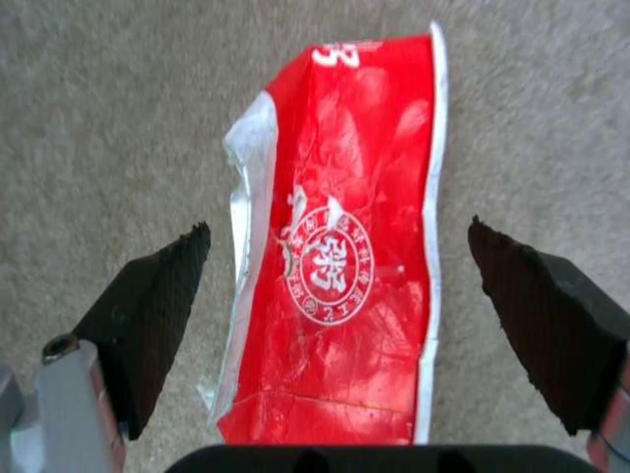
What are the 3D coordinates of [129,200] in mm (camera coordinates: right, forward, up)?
(-105, 179, 15)

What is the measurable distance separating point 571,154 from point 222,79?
0.166 m

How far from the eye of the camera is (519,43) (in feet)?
0.458

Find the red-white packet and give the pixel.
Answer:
(348,263)

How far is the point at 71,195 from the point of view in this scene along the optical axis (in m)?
0.186

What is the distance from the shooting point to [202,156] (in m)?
0.170

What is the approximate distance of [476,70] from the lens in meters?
0.143

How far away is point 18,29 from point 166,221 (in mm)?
132

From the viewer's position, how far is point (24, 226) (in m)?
0.193

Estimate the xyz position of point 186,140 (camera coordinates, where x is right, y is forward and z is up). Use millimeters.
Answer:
(-70, 172, 39)

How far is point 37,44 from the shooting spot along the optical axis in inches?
7.48

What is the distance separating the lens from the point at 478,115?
14.3 cm

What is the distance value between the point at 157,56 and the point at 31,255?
121mm

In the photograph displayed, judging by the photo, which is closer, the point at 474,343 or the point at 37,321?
the point at 474,343

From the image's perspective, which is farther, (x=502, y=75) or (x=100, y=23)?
(x=100, y=23)

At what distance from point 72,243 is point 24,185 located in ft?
0.142

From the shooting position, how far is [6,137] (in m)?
0.195
